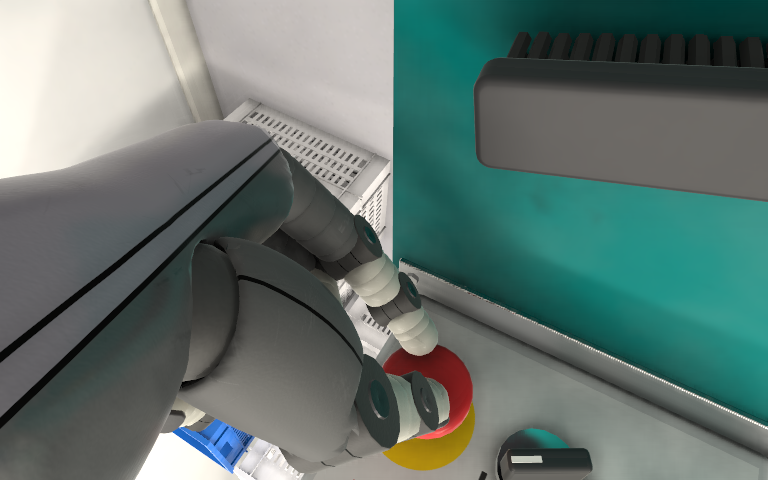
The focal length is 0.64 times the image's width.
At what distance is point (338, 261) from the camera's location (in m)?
0.154

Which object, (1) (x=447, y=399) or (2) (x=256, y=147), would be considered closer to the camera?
(2) (x=256, y=147)

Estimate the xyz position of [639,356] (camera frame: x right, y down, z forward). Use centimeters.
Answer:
(9.7, 4.4, 18.9)

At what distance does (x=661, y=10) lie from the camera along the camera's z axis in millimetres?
105

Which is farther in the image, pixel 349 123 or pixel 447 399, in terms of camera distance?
pixel 349 123

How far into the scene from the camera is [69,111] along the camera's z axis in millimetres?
1162

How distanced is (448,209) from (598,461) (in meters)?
0.108

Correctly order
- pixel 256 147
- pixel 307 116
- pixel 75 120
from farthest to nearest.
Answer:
pixel 307 116 > pixel 75 120 > pixel 256 147

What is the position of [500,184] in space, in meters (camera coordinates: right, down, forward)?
(0.038, -0.018, 0.163)

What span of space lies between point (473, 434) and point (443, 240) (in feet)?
0.248

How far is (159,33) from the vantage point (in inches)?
50.89

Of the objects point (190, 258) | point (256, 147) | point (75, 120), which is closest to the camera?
point (190, 258)

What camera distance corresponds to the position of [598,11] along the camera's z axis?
0.112 m

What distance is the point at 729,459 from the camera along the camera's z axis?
0.604ft

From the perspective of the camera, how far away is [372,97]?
1.213 metres

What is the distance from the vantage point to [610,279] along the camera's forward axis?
169 mm

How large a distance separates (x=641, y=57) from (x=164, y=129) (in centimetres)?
151.9

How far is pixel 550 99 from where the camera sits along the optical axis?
0.098m

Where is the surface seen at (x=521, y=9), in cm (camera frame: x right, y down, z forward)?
(3.3, -5.6, 12.0)

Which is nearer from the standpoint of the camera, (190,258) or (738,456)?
(190,258)

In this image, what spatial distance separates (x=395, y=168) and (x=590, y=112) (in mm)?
95

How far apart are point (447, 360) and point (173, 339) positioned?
129 millimetres

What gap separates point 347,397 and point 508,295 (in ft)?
0.413
